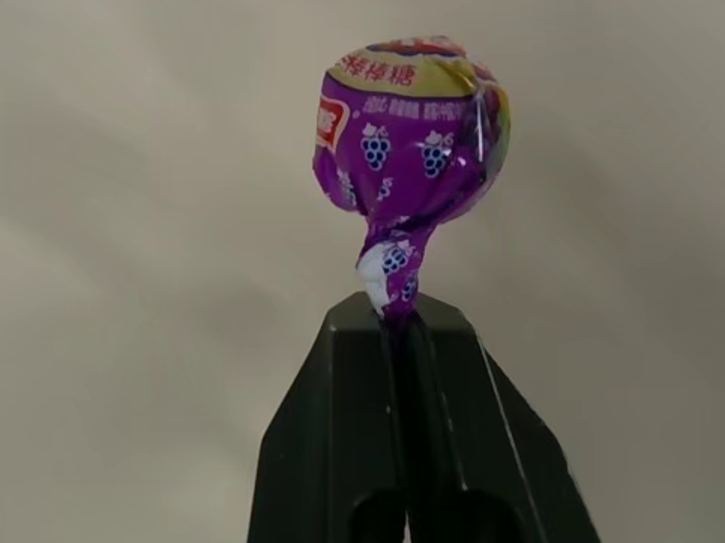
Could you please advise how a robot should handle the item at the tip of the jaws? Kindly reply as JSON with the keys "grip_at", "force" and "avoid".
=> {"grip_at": "the stick or the twisted wrapper just below the head", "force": "gentle but firm", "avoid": "squeezing the head hard or tearing the wrapper"}
Along the viewing direction, how far away is the purple lollipop at column 409, row 135?
=> Measured from the camera, the purple lollipop at column 409, row 135 is 8.3 centimeters away.
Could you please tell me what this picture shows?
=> A dark gripper is holding a lollipop in a purple wrapper printed with grapes, against a plain, pale, blurry background.
distance camera pixel column 213, row 290
=> From the lens, pixel column 213, row 290 is about 11.8 centimeters away.
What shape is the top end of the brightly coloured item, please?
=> It is roughly round, like a ball.
